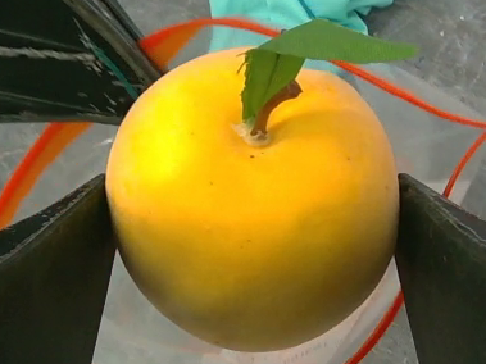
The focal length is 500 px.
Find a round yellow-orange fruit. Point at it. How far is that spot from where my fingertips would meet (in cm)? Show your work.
Where the fingertips would meet: at (253, 180), depth ≈ 14.9 cm
Round yellow-orange fruit: at (255, 244), depth ≈ 10.3 cm
Forward = object depth - fingertip depth = 10.3 - 14.9 = -4.6 cm
Right of the fingertips ≈ 0.1 cm
Down from the fingertips ≈ 0.8 cm
Total distance = sqrt(forward^2 + right^2 + down^2) = sqrt((-4.6)^2 + 0.1^2 + 0.8^2) = 4.7 cm
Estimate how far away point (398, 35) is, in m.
0.451
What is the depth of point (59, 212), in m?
0.109
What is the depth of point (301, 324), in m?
0.111
